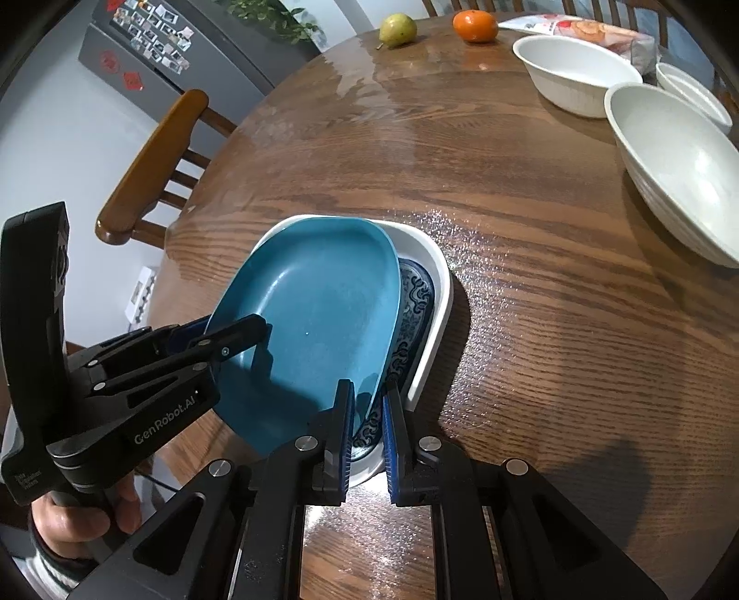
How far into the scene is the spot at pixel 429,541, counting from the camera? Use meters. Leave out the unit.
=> 0.113
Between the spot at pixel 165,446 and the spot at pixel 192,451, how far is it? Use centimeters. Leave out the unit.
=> 6.5
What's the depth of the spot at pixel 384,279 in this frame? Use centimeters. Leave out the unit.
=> 14.6
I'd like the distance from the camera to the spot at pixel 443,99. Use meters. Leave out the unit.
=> 0.207
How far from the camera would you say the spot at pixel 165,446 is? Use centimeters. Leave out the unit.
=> 22.9
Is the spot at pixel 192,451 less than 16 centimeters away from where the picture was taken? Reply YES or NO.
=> NO
